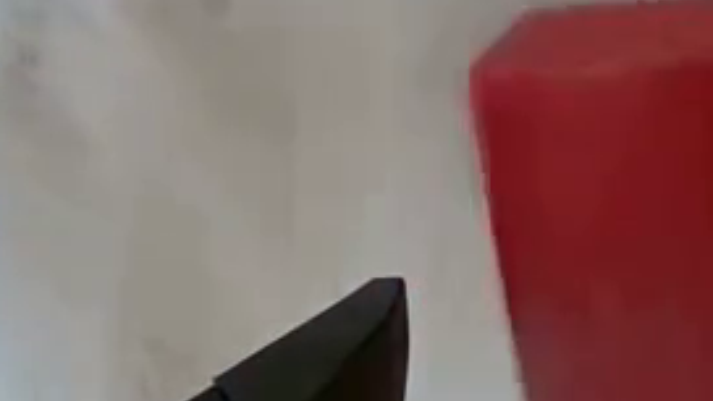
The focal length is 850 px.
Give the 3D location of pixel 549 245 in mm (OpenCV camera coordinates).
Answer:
(23, 5, 99)

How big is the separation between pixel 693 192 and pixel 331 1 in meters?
0.06

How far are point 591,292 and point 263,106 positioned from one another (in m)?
0.06

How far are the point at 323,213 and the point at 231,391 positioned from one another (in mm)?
69

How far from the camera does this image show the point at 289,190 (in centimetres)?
14.3

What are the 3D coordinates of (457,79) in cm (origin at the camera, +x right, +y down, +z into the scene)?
(1.5, -1.8, 12.3)

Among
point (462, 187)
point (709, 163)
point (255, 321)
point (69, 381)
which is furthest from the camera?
point (69, 381)

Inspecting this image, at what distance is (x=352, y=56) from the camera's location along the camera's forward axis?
0.13 m

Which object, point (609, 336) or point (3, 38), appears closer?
point (609, 336)

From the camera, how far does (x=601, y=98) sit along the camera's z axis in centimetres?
8.9

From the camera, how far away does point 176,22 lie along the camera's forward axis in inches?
5.36

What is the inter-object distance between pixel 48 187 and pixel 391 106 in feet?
0.23

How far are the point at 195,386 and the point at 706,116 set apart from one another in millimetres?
120

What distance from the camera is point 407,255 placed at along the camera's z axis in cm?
14.1

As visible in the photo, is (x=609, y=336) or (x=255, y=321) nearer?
(x=609, y=336)

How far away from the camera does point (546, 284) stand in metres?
0.10

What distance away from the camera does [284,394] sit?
0.07 metres

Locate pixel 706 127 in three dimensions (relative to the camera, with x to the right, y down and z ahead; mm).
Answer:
(37, -8, 86)

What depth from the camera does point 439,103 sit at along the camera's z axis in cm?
12.6

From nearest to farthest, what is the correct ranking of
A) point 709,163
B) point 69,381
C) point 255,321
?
point 709,163
point 255,321
point 69,381

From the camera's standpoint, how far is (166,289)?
16.4 centimetres

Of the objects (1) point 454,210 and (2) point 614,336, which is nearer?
(2) point 614,336

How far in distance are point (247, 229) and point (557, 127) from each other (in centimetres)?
7.2
